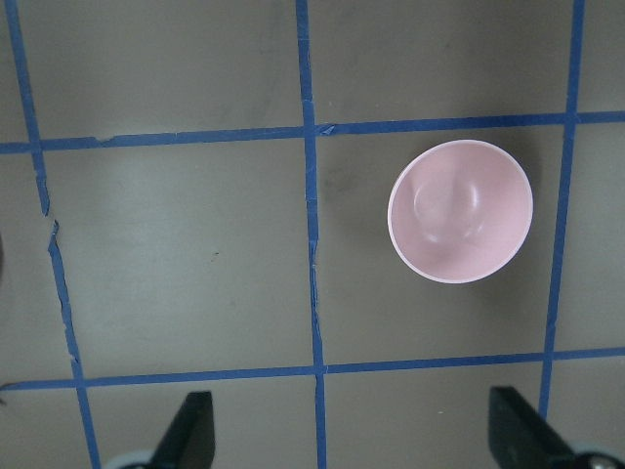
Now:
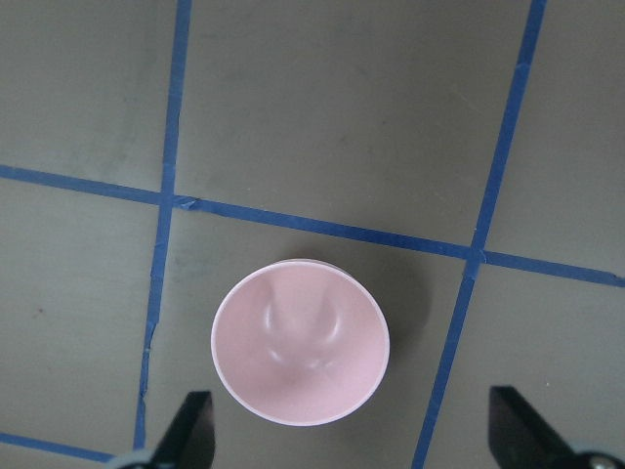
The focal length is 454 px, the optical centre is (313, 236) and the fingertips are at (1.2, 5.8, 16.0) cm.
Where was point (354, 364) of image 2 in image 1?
[496, 228]
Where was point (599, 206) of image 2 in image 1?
out of view
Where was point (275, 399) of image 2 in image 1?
[440, 268]
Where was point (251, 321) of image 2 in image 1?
[407, 212]
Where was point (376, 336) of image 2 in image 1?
[517, 192]
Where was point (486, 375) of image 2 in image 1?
[596, 220]
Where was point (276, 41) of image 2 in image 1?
out of view
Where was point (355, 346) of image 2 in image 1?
[494, 212]
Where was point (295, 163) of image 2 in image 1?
[411, 75]
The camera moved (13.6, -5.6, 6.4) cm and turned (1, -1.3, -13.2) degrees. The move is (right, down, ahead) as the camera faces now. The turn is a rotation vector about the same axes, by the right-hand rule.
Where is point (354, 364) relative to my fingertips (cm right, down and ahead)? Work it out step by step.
Same point in image 1: (496, 228)
Lens distortion: small
Corrected for the turn = (496, 228) rotated by (-1, 1.3, 13.2) degrees = (504, 279)
Parallax in x = 504 - 354 = 150 px
Pixels from centre = 504 - 313 = 191 px
Depth = (focal length · move right - pixels from centre · move ahead) / parallax = (454 · 13.6 - 191 · 6.4) / 150 = (6174.4 - 1222.4) / 150 = 4952 / 150 = 33.0 cm
Right of the camera = (x - centre x) · depth / focal length = (354 - 313) · 33.0 / 454 = 3.0 cm
Down from the camera = (y - centre y) · depth / focal length = (364 - 236) · 33.0 / 454 = 9.3 cm
From the fingertips = (right, down, depth) - fingertips = (3.0, 9.3, 33.0) - (1.2, 5.8, 16.0) = (1.8, 3.5, 17.0) cm
If I closed now, would that point be between the fingertips? no
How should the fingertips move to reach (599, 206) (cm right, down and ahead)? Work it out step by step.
Same point in image 1: out of view, so can't triangulate
Estimated depth ≈ 32.4 cm
Right of the camera = (x - centre x) · depth / focal length = (599 - 313) · 32.4 / 454 = 20.4 cm
Down from the camera = (y - centre y) · depth / focal length = (206 - 236) · 32.4 / 454 = -2.1 cm
From the fingertips = (right, down, depth) - fingertips = (20.4, -2.1, 32.4) - (1.2, 5.8, 16.0) = (19.2, -7.9, 16.4) cm
If I closed now, would that point be between the fingertips? no
